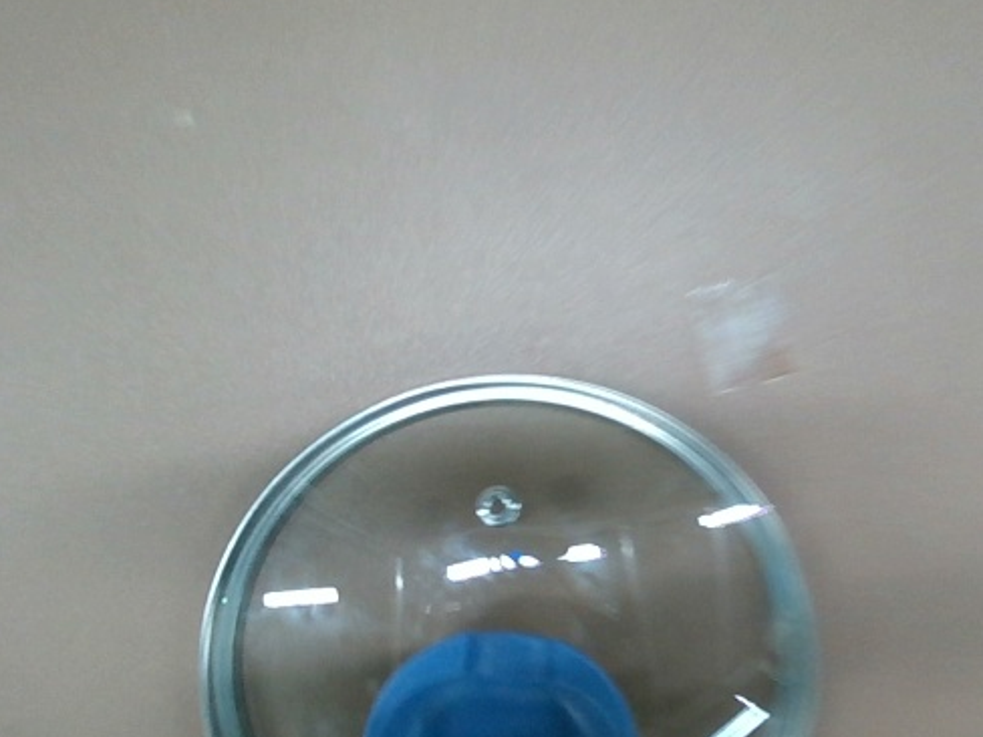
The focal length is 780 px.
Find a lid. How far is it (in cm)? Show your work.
Position in the image: (514, 611)
Edges: (204, 659), (816, 659)
Size in the image = 816 - 204 = 612 px
Real size: about 17.7 cm
Distance from the camera = focal length * real size / size in the image = 780 * 17.7 / 612 = 22.6 cm
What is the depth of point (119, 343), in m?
0.209
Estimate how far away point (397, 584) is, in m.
0.221
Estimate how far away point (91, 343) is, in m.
0.209
